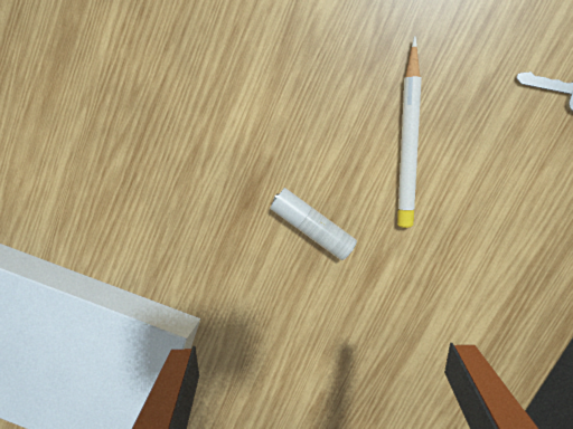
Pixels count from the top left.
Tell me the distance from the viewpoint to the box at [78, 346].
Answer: 23.7 cm, roughly.
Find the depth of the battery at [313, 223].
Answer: That's 22.5 cm.
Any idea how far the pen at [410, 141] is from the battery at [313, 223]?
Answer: Straight line: 6.6 cm.
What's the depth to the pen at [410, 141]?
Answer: Depth: 21.8 cm.
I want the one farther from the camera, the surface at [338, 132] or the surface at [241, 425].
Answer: The surface at [241, 425] is further away.
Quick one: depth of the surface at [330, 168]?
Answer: Roughly 23.2 cm from the viewpoint.
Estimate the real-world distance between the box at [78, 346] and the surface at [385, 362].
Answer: Around 17.8 cm.
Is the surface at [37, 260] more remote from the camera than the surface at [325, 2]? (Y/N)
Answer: Y
